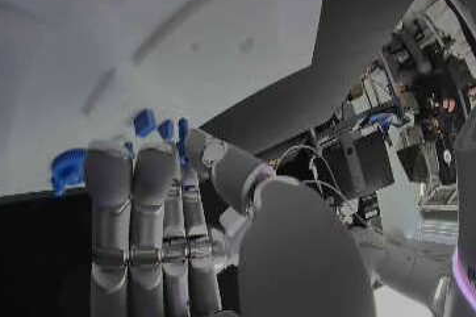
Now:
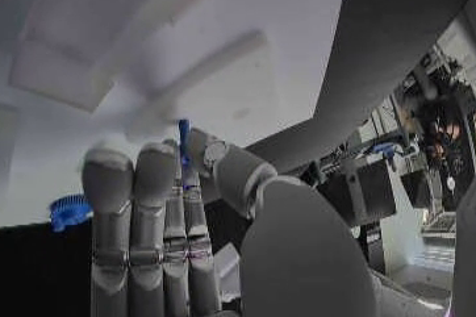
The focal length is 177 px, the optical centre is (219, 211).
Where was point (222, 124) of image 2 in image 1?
[228, 58]
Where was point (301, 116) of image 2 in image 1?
[301, 63]
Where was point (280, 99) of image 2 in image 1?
[281, 36]
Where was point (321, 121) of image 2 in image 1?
[318, 73]
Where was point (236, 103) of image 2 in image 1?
[241, 33]
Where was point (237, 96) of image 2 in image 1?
[242, 25]
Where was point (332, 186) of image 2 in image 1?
[329, 159]
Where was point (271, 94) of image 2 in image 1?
[273, 28]
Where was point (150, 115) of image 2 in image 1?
[163, 37]
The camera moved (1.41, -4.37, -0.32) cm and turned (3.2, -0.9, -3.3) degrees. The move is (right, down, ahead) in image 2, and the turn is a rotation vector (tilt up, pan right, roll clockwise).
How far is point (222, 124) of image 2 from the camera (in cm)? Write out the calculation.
In image 1: (228, 58)
Lens distortion: too large to triangulate
Estimated depth ≈ 15.5 cm
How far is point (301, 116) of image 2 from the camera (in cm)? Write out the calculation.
In image 1: (301, 63)
Lens distortion: too large to triangulate
Estimated depth ≈ 19.6 cm
